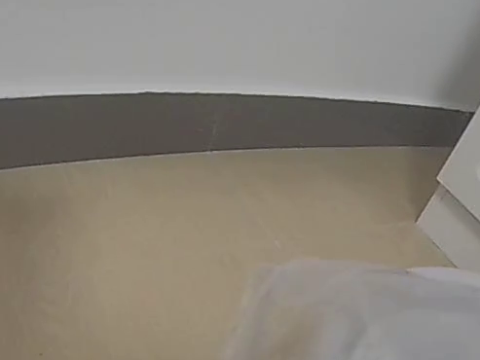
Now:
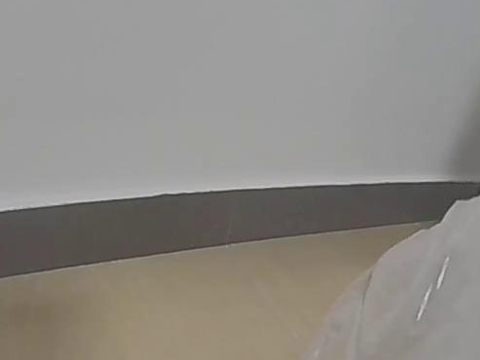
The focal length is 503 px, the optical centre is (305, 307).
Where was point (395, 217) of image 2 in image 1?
[381, 139]
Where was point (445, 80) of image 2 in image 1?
[446, 3]
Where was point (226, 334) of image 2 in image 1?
[206, 239]
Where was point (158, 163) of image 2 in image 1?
[145, 60]
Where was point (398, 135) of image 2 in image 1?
[393, 55]
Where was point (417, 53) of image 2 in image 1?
out of view
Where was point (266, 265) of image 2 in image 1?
[249, 175]
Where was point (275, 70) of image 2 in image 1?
out of view
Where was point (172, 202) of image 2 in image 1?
[157, 102]
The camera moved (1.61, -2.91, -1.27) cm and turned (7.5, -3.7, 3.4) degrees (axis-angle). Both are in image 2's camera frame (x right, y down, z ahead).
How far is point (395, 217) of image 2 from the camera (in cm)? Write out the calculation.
Same point in image 1: (381, 139)
Lens distortion: too large to triangulate
Estimated depth ≈ 92.9 cm
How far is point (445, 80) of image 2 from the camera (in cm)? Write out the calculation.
Same point in image 1: (446, 3)
Lens distortion: too large to triangulate
Estimated depth ≈ 76.5 cm
